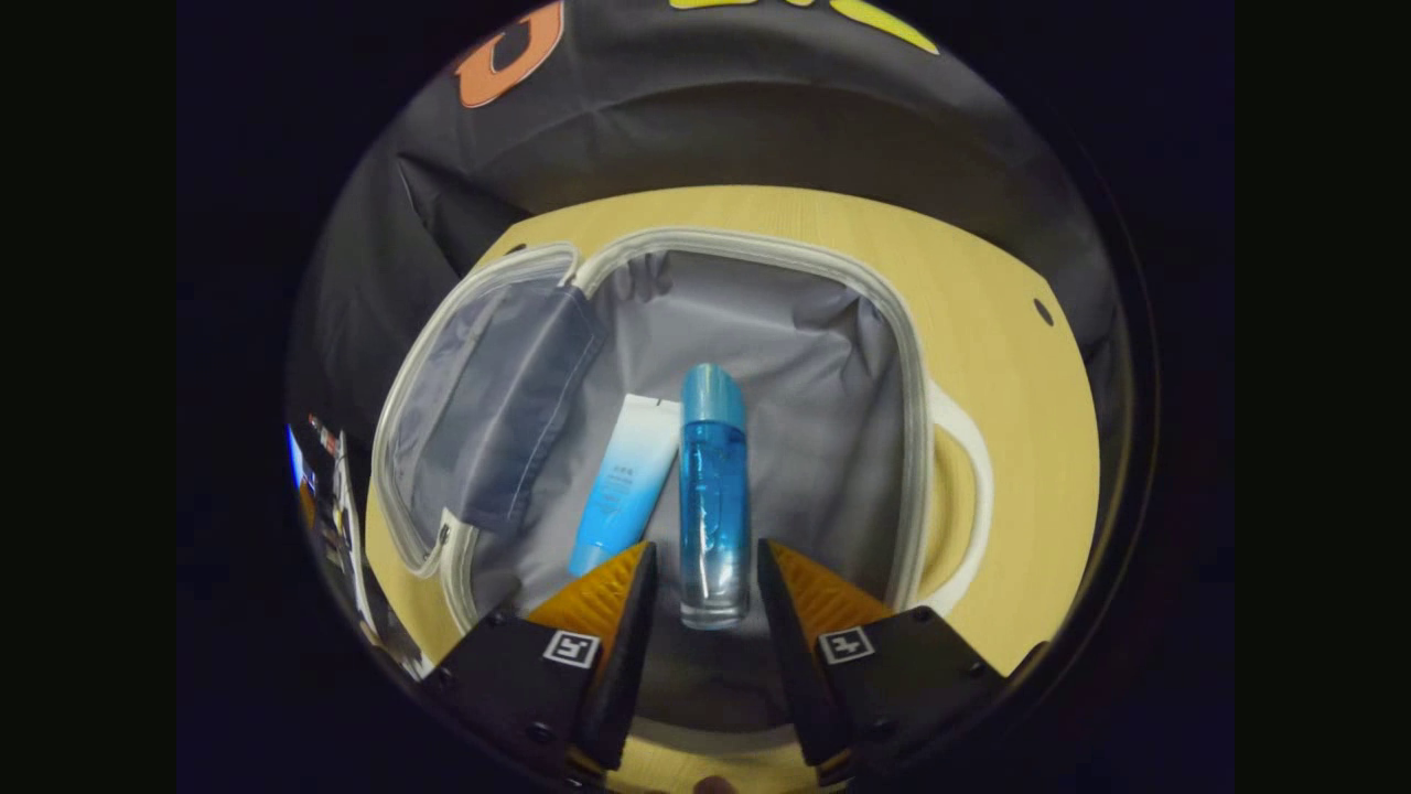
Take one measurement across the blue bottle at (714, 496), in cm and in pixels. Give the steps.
Actual size ≈ 2.9 cm
Edges: (680, 497), (748, 496)
Apparent size = √((748 - 680)² + (497 - 496)²) = 68 px
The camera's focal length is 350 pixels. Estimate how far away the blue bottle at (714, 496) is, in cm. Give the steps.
Distance = focal length · actual size / apparent size = 350 · 2.9 / 68 = 14.9 cm
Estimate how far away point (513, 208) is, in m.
0.55
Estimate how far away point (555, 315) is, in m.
0.21
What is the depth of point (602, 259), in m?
0.23
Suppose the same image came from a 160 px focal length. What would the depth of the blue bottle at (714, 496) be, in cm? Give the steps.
Distance = focal length · actual size / apparent size = 160 · 2.9 / 68 = 6.8 cm
